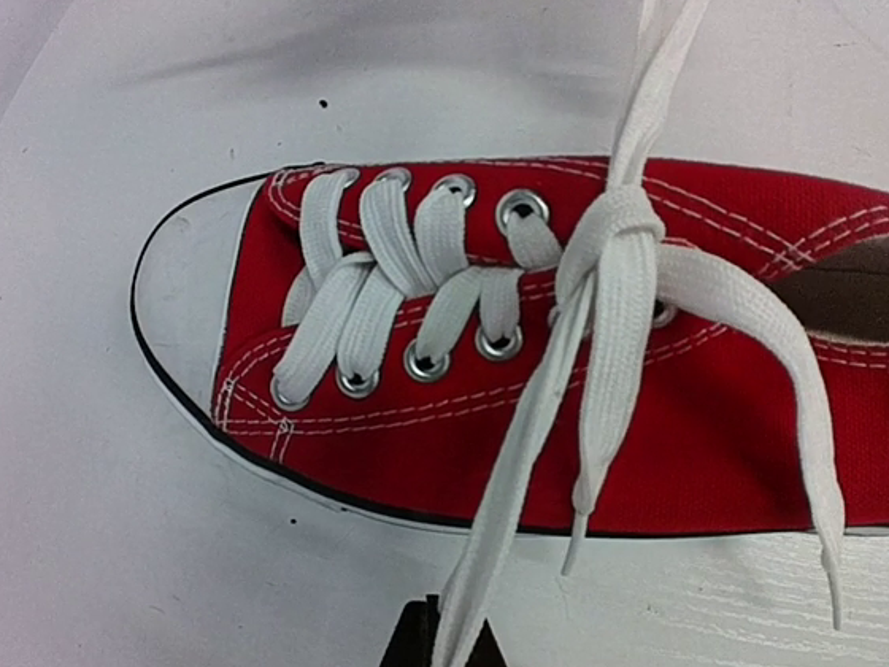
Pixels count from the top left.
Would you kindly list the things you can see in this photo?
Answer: There is a red canvas shoe with tied white laces on a white surface, and a dark gripper tip at the bottom edge.
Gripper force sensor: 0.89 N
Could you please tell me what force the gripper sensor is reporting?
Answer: The gripper force sensor is reporting 0.89 N.
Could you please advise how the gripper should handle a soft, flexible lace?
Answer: Pinch it firmly, pull gently
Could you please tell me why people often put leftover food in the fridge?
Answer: To keep it fresh longer
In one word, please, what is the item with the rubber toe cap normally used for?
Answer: Walking
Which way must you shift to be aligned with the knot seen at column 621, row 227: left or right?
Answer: Right
